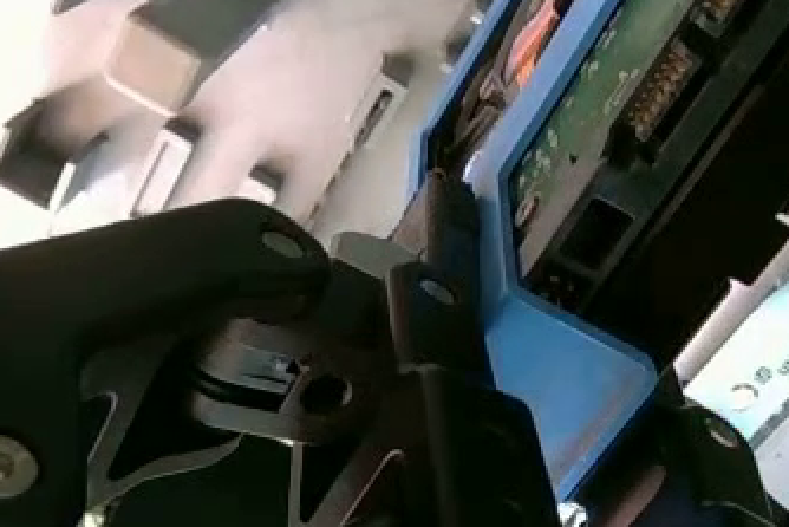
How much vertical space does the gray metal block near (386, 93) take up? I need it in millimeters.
32 mm.
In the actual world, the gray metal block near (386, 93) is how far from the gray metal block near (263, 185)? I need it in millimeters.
82 mm.
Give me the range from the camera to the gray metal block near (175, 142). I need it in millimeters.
464 mm.
